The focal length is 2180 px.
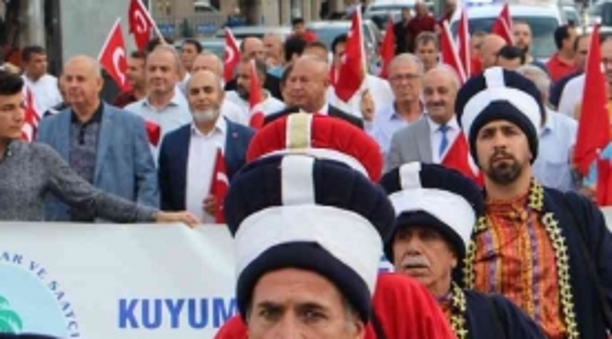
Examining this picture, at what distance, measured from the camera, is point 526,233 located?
20.6 ft

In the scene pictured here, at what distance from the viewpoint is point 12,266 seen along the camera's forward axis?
955 centimetres

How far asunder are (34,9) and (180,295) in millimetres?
15205

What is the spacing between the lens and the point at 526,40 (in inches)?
714

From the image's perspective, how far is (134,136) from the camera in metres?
11.0

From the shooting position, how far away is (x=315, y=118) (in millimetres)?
4929

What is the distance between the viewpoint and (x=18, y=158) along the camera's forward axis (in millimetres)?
9831

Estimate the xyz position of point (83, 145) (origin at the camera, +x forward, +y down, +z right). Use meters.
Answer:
(11.01, -0.12, -1.11)

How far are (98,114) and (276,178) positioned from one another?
723 centimetres

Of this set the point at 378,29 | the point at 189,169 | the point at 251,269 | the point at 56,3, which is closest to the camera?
the point at 251,269

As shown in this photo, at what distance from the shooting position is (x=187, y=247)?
31.1 feet

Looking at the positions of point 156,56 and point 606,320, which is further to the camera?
point 156,56

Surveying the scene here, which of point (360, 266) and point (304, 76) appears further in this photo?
point (304, 76)

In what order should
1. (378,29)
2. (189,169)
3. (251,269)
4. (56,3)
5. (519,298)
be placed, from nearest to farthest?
1. (251,269)
2. (519,298)
3. (189,169)
4. (56,3)
5. (378,29)

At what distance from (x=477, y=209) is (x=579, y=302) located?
67cm

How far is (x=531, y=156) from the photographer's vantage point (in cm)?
649

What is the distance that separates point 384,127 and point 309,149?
9225 mm

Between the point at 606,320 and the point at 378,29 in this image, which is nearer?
the point at 606,320

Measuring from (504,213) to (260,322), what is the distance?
2.71 meters

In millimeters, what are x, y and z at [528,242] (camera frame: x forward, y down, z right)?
(6282, 212, 644)

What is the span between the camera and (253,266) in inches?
148

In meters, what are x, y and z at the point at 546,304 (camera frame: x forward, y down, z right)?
(6.23, 0.39, 0.69)

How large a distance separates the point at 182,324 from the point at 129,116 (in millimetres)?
1936
